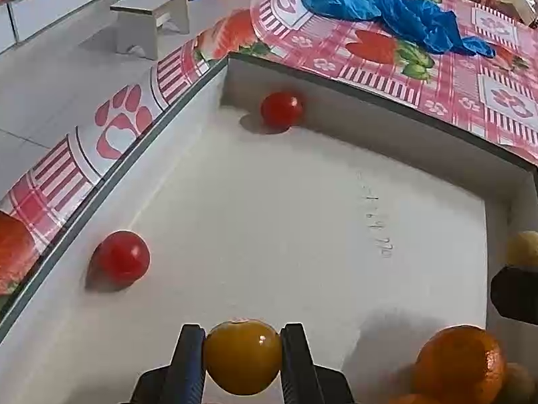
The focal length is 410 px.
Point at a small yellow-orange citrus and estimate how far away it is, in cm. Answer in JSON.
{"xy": [243, 357], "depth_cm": 10.8}
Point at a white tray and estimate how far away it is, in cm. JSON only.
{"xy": [306, 215], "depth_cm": 20.9}
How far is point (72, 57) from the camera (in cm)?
132.3
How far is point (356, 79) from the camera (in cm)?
31.0
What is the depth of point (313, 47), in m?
0.336
